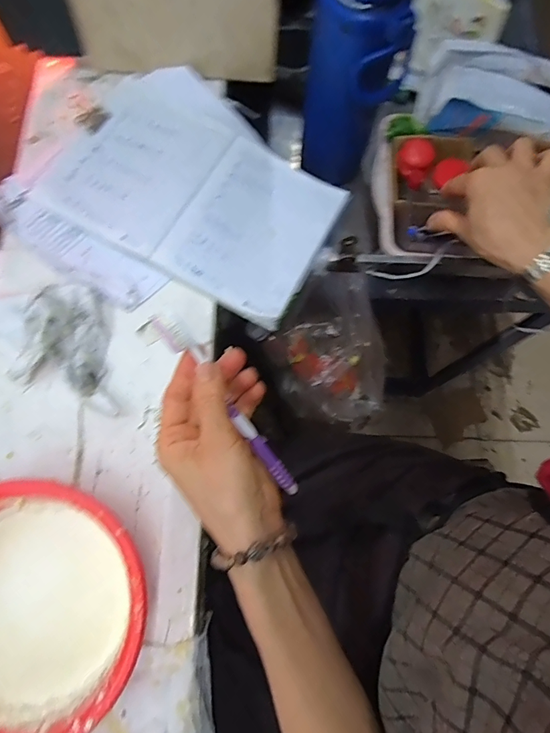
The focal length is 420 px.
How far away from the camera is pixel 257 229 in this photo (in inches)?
19.37

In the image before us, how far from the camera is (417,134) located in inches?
22.19

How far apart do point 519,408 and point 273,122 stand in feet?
3.40

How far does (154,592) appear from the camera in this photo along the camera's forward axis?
38.8 cm

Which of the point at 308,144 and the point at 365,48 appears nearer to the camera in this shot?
the point at 365,48

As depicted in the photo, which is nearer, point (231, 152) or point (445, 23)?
point (231, 152)

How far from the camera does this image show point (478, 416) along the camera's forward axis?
123.1 cm

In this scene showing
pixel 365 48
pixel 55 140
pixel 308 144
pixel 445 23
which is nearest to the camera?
pixel 365 48

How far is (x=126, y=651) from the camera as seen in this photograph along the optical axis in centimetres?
31.7

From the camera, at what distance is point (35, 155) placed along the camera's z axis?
0.49m

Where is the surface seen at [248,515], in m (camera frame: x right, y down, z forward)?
(-0.017, 0.094, 0.266)

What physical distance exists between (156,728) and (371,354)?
0.49m

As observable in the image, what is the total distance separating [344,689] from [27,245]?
1.653ft

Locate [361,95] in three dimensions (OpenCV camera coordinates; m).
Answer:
(0.099, -0.309, 0.484)

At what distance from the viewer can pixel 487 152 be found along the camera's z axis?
427 millimetres

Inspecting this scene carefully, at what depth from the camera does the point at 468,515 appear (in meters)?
0.28

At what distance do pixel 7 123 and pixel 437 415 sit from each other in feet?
3.73

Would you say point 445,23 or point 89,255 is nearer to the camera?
point 89,255

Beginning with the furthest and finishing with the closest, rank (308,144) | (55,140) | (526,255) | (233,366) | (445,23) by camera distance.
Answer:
(445,23)
(308,144)
(55,140)
(526,255)
(233,366)

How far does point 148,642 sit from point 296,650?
0.17 metres

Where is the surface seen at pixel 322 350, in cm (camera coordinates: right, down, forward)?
(6.6, -2.2, 59.4)

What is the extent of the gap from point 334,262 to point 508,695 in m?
0.41
